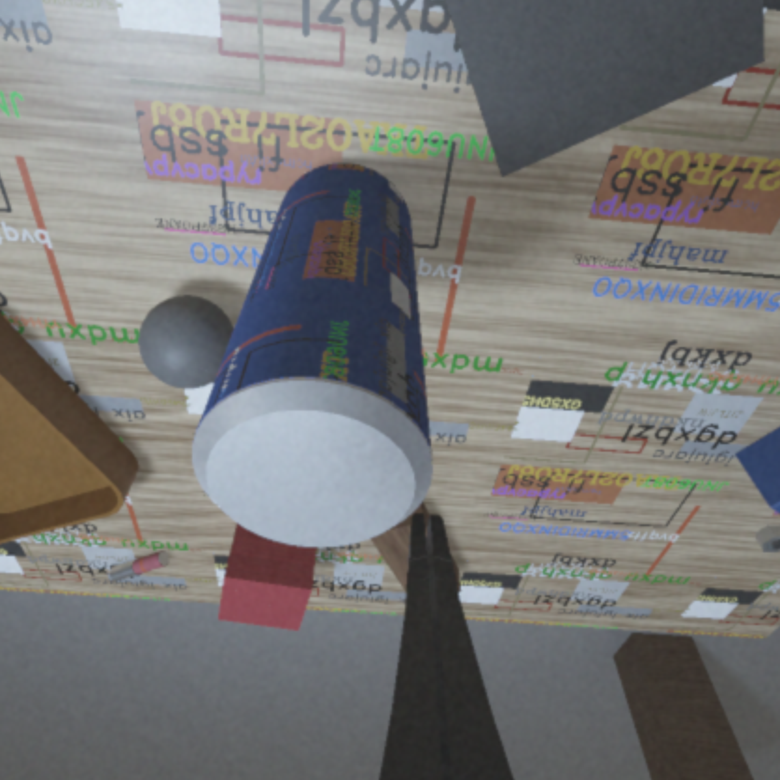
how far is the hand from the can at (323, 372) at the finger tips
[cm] 4 centimeters.
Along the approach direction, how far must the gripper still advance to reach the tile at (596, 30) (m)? 0.14 meters.
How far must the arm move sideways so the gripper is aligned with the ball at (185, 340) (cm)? 9 centimeters to the left.
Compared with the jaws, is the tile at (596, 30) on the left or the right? Right.
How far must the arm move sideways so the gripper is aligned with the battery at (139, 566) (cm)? 17 centimeters to the left.
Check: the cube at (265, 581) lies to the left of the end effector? Yes.
